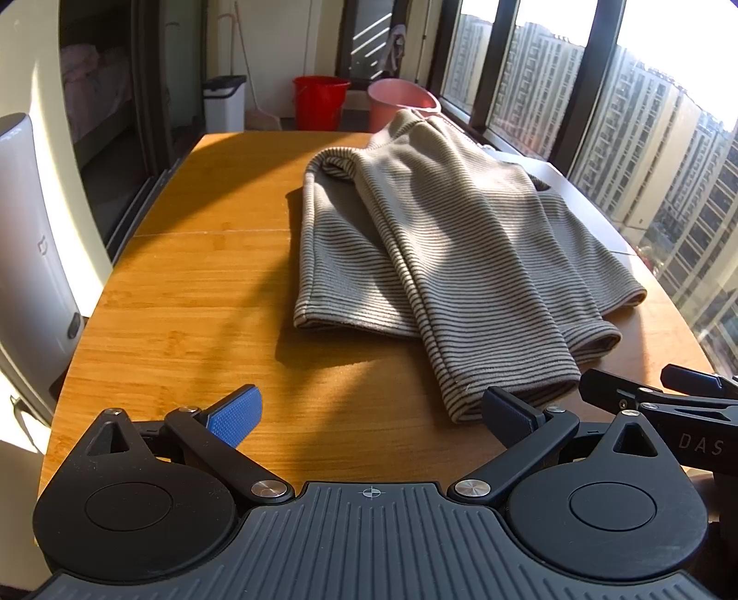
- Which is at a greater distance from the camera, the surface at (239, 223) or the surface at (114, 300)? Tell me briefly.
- The surface at (239, 223) is the more distant one.
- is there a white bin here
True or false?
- true
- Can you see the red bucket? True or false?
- true
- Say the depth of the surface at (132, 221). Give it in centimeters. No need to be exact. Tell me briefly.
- I'd estimate 100 centimetres.
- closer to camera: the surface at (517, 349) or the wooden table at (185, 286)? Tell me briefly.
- That's the surface at (517, 349).
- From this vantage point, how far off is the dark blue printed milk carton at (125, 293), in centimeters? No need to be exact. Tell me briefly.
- I don't see any dark blue printed milk carton in this image.
